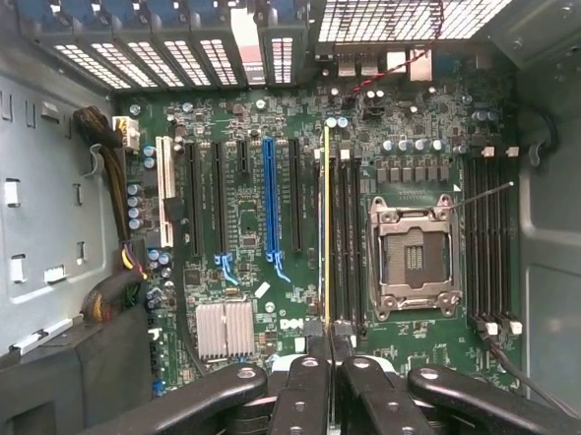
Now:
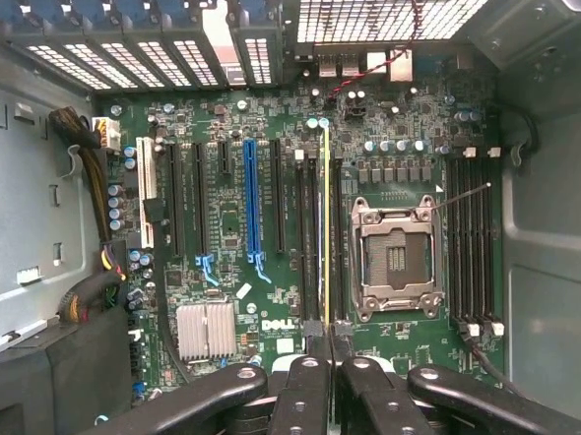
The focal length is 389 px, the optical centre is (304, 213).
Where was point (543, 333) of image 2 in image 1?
[561, 331]
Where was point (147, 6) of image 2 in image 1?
[176, 5]
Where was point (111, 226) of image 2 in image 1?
[130, 226]
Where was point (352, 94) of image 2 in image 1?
[370, 94]
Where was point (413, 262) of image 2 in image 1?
[430, 261]
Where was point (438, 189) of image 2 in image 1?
[456, 188]
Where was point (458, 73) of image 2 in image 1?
[476, 72]
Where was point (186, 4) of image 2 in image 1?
[215, 3]
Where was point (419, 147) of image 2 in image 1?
[437, 146]
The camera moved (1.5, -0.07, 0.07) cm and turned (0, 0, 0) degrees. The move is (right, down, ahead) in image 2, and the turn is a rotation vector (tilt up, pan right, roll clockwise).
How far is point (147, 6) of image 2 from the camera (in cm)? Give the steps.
In image 1: (176, 5)
Lens distortion: small
Without the rotation = (176, 5) rotated by (0, 0, 0) degrees = (176, 5)
Parallax in x = 176 - 147 = 29 px
Pixels from centre = 176 - 304 = -128 px
Depth = (focal length · move right - pixels from centre · move ahead) / parallax = (389 · 1.5 - (-128) · 0.07) / 29 = (583.5 - (-8.96)) / 29 = 592.46 / 29 = 20.4 cm
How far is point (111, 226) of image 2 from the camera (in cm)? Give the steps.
In image 1: (130, 226)
Lens distortion: small
Without the rotation = (130, 226) rotated by (0, 0, 0) degrees = (130, 226)
Parallax in x = 130 - 111 = 19 px
Pixels from centre = 130 - 304 = -174 px
Depth = (focal length · move right - pixels from centre · move ahead) / parallax = (389 · 1.5 - (-174) · 0.07) / 19 = (583.5 - (-12.18)) / 19 = 595.68 / 19 = 31.4 cm
